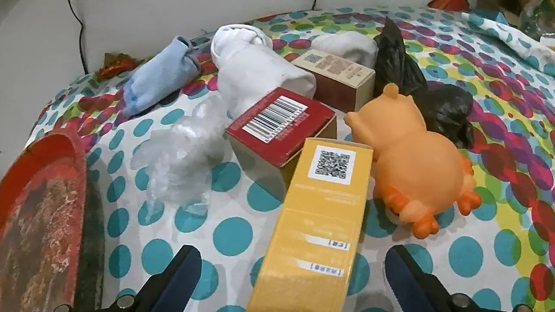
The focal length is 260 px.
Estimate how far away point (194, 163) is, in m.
0.145
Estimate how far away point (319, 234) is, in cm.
8.6
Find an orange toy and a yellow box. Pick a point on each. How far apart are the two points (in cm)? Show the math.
Orange toy: at (422, 174), depth ≈ 10.8 cm
Yellow box: at (295, 303), depth ≈ 7.4 cm
Gap across the image ≈ 7.2 cm
Depth gap = 10.8 − 7.4 = 3.4 cm
Distance = √(gap across the image² + depth gap²) = √(7.2² + 3.4²) = 8.0 cm
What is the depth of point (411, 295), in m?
0.080
